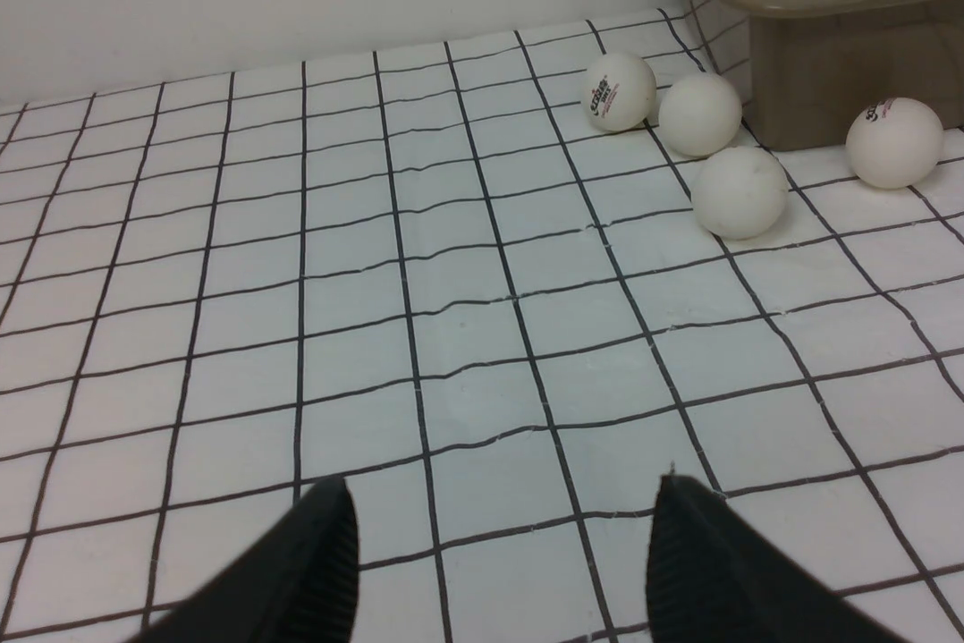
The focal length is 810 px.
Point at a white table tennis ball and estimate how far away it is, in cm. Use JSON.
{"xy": [897, 128], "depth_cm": 35.5}
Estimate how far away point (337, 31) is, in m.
0.54
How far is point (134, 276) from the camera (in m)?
0.40
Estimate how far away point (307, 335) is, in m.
0.35
